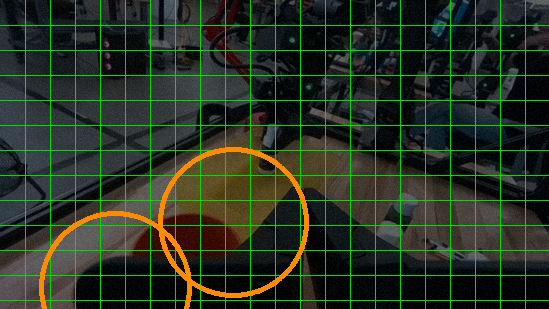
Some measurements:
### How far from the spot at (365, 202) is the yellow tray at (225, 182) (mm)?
Somewhere around 271 millimeters.

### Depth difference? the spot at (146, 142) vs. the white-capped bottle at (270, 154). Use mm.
Approximately 1585 millimeters.

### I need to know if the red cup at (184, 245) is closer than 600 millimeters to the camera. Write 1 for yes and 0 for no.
1

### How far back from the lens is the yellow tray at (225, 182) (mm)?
It's about 504 millimeters away.

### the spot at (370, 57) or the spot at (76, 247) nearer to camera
The spot at (76, 247) sits closer.

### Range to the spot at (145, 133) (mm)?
The spot at (145, 133) sits about 2217 millimeters away.

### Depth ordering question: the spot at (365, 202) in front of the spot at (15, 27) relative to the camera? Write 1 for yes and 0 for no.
1

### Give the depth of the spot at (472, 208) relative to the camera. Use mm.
Estimated at 594 millimeters.

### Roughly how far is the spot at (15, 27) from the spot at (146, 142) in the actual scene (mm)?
About 2197 millimeters, straight-line.

